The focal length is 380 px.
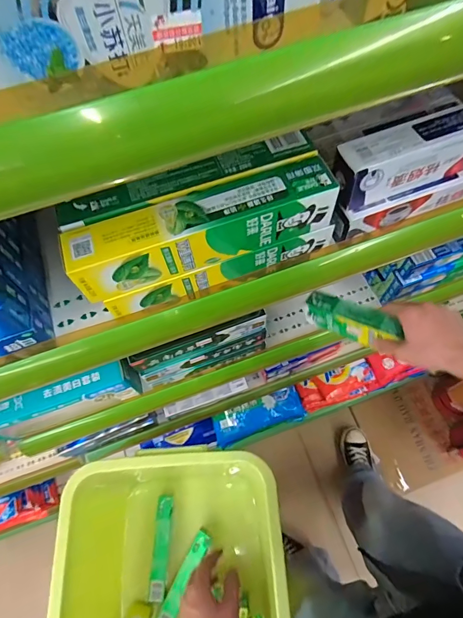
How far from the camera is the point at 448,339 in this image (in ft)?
1.46

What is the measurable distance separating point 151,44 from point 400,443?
4.882ft

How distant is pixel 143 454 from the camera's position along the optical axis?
692 mm

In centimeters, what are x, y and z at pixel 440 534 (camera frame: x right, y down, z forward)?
(30.3, 32.7, 55.4)

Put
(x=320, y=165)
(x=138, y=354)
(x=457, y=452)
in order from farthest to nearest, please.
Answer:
1. (x=457, y=452)
2. (x=138, y=354)
3. (x=320, y=165)

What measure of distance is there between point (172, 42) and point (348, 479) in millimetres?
1385

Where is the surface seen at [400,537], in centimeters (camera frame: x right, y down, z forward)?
(25.0, 33.7, 56.4)

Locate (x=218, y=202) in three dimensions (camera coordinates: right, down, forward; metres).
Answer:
(-0.011, -0.089, 0.322)

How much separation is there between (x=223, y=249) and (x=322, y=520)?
1.24 m

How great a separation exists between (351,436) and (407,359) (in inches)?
36.96

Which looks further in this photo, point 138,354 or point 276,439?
point 276,439

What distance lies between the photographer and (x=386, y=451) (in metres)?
1.39

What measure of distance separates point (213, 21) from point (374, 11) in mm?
89

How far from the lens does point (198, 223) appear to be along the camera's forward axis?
31.6 cm

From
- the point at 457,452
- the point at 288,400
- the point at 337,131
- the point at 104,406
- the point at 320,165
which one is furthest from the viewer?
the point at 457,452

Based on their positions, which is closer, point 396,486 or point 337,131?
point 337,131

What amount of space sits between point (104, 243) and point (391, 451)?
139.4 centimetres

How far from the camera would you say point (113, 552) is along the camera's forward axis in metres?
0.81

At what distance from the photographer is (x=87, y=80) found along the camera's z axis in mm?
177

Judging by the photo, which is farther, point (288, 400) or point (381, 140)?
point (288, 400)

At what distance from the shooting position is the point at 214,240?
1.076ft

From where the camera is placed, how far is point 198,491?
915mm

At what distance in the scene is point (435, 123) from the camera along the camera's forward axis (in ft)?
1.19
